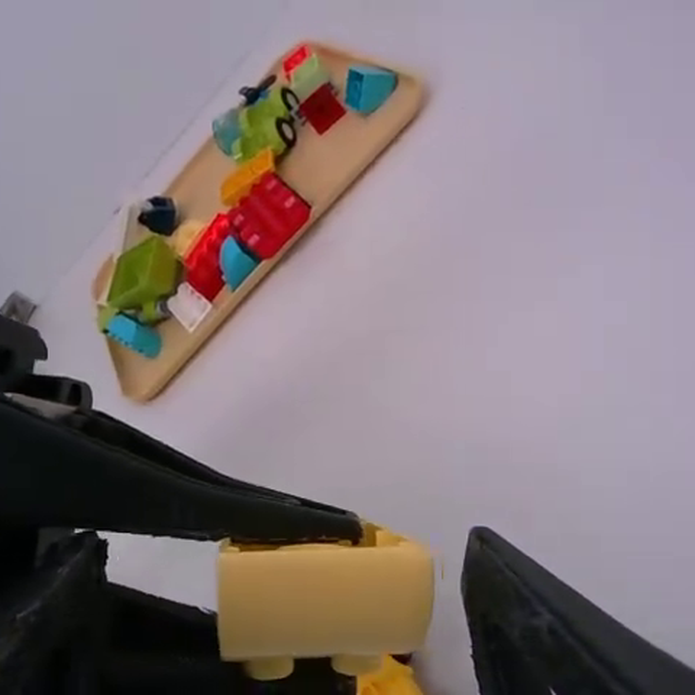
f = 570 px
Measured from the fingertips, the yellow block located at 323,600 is 1.0 cm away.
